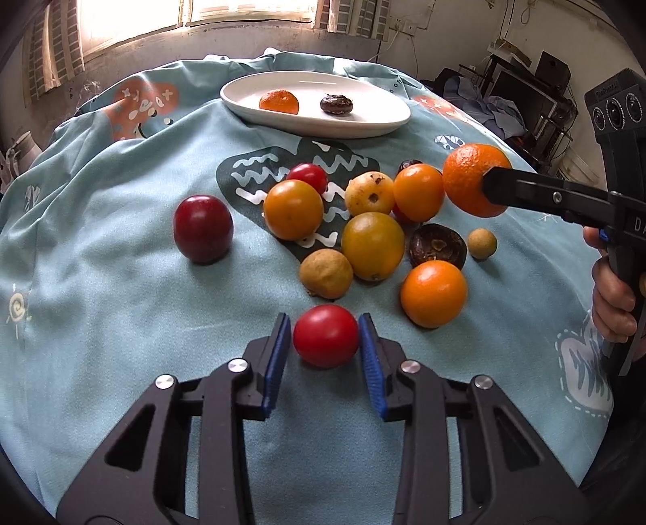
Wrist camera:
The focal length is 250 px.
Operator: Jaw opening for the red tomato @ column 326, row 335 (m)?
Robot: 0.030 m
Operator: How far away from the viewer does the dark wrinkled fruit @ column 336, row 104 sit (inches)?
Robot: 10.7 in
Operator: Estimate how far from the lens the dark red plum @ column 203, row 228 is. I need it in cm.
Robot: 12.4 cm
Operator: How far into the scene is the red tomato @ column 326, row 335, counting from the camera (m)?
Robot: 0.103 m
